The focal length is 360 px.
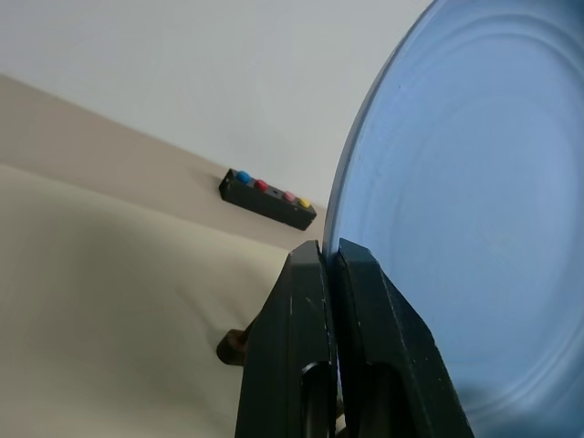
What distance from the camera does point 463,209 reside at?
13.8cm

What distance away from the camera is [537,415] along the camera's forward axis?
167mm

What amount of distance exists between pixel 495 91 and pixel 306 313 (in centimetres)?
12.2

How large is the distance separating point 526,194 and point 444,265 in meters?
0.05

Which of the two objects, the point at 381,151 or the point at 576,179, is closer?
the point at 381,151

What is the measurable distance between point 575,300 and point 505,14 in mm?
141

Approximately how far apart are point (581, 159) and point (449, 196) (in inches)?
3.40

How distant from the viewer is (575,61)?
0.15 m

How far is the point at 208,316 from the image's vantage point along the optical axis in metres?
0.31

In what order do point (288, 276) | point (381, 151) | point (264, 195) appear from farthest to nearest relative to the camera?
point (264, 195) > point (381, 151) > point (288, 276)

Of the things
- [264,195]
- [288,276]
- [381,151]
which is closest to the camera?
[288,276]

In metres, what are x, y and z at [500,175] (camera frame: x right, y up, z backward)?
(0.085, 0.019, -0.145)

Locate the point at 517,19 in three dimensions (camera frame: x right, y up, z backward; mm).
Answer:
(84, 75, -131)

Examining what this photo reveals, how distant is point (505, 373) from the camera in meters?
0.16

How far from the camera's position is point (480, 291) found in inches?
5.82

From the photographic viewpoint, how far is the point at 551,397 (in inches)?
6.73

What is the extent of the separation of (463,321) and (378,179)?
74 mm

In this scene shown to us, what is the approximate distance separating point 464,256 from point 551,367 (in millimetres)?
88

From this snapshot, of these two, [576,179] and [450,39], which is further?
[576,179]

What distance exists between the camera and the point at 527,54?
0.14m

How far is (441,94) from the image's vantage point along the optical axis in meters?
0.13

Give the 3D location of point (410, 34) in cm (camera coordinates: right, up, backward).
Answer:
(3.5, 5.5, -10.3)

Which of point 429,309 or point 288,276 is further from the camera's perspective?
point 429,309
